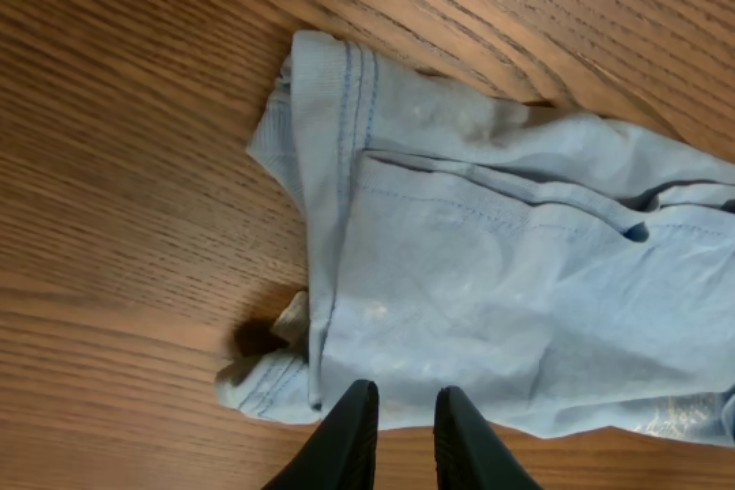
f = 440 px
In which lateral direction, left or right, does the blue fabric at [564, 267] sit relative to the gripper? Right
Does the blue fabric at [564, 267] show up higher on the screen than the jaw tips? Yes
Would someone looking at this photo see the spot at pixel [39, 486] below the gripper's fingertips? Yes
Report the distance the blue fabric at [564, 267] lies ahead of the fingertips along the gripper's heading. 93 mm
